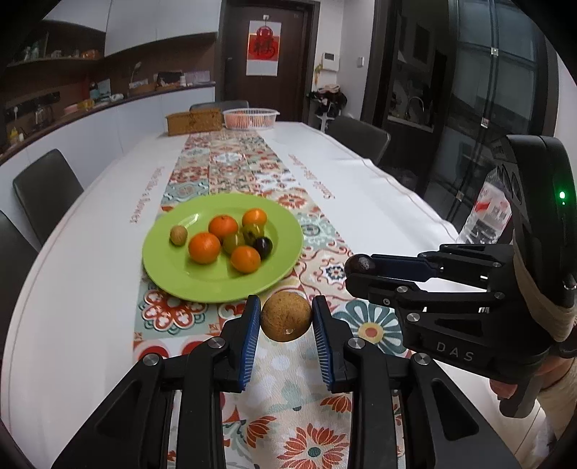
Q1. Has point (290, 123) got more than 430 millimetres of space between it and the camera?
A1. Yes

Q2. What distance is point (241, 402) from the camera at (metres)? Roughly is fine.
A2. 0.15 metres

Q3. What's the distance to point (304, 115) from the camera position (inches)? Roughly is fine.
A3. 82 inches

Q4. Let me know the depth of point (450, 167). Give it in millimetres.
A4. 1098 millimetres

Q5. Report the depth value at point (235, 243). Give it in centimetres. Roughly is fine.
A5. 27 centimetres

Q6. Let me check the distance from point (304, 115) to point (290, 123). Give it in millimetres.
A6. 1270 millimetres

